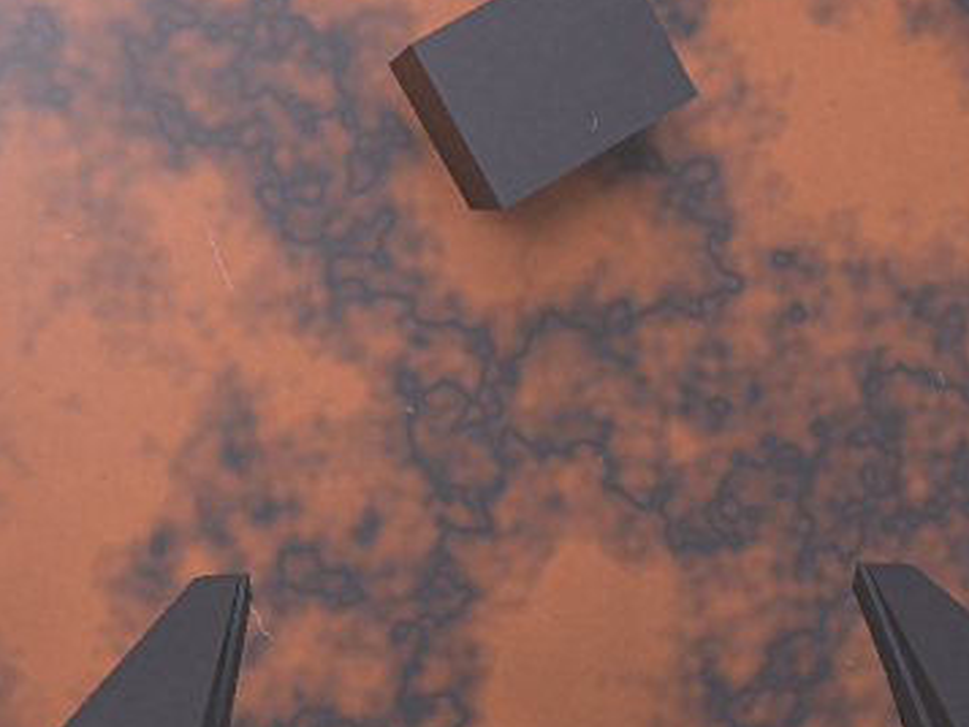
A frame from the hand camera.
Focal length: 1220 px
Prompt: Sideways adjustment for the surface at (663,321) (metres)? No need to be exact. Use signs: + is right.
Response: 0.05

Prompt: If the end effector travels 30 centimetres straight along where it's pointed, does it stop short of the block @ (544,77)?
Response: No.

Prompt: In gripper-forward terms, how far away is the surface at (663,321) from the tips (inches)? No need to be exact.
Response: 7

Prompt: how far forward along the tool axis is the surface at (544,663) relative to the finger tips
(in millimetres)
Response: 124

